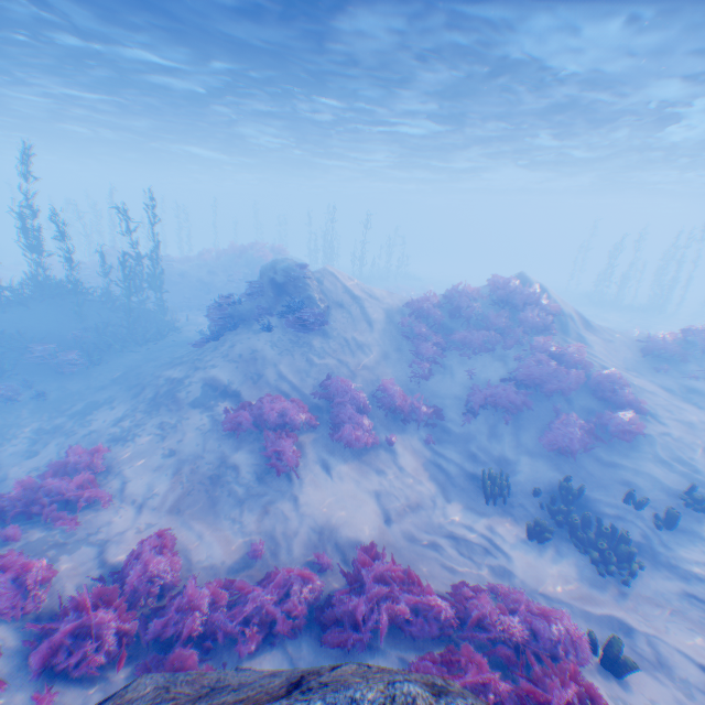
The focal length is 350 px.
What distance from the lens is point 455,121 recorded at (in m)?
21.6

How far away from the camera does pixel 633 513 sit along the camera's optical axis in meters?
9.55

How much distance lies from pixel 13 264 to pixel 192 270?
25.9 meters

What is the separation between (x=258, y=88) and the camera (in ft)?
59.4

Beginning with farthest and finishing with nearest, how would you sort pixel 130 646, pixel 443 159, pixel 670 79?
1. pixel 443 159
2. pixel 670 79
3. pixel 130 646

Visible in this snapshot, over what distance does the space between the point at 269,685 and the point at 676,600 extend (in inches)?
358

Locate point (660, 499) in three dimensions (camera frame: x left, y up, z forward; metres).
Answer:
(-8.50, -4.06, 9.73)

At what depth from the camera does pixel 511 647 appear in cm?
566

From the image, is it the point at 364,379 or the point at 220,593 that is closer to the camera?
the point at 220,593

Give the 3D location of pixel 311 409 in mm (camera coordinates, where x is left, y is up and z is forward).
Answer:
(1366, -1876, 11656)

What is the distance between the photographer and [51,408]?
44.4 ft

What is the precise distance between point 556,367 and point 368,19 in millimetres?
13220

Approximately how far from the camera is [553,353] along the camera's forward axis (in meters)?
13.4

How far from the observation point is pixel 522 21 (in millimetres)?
11039

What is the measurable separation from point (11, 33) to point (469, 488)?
78.8 feet

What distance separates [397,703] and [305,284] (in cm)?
1385

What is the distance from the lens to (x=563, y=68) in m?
14.0

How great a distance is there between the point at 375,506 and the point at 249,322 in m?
9.14

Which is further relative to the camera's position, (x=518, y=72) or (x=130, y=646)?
(x=518, y=72)

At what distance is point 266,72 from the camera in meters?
16.0

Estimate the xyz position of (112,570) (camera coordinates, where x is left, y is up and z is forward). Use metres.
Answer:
(4.52, -4.10, 6.65)

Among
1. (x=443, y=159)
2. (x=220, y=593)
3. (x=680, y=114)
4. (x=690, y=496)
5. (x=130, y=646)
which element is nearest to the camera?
(x=130, y=646)

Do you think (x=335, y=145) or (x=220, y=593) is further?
(x=335, y=145)
